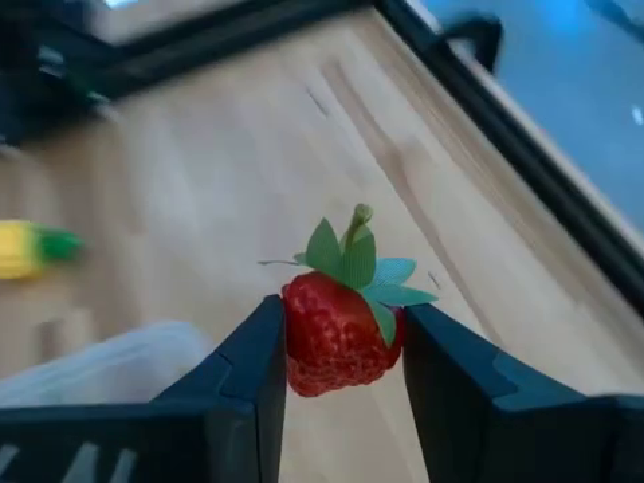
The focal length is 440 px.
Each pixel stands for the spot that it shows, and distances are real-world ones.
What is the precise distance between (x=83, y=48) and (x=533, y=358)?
48.1 centimetres

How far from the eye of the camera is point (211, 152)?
39.6 cm

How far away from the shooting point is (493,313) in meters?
0.306

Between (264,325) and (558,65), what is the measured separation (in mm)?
1854

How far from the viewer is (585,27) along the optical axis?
1.680 metres

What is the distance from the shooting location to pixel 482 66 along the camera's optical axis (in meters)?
0.418

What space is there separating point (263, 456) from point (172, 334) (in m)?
0.200

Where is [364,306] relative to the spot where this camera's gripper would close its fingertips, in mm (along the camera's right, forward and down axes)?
(3, -8, -4)

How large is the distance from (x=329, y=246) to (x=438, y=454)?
0.184ft

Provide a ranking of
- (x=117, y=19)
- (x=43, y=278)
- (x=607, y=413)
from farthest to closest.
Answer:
(x=117, y=19) → (x=43, y=278) → (x=607, y=413)

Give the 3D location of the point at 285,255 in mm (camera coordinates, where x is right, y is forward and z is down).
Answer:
(-29, 339, 11)

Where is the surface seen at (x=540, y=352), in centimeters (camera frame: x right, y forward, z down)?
(14.3, 29.1, 7.3)

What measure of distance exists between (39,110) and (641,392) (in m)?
0.548

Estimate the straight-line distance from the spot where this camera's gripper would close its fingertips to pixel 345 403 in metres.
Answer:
0.195

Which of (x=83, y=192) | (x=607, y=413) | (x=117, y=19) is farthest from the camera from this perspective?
(x=117, y=19)

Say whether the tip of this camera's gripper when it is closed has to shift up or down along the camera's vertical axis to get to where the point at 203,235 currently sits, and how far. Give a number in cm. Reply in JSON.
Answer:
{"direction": "up", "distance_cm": 2.3}

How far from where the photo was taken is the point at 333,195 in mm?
363

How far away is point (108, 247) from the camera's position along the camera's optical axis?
0.353 meters

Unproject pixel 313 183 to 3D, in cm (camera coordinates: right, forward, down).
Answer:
(-0.8, 37.1, -5.0)

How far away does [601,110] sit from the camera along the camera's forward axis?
1472mm

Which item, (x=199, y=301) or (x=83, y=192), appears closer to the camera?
(x=199, y=301)

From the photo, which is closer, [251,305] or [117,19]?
[251,305]

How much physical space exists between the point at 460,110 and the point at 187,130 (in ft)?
0.837

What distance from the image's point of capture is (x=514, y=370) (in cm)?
6.9

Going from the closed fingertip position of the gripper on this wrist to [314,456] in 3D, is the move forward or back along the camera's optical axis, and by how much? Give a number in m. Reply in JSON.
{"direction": "forward", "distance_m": 0.161}

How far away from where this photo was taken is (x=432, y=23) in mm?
427

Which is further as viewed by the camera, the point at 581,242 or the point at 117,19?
the point at 117,19
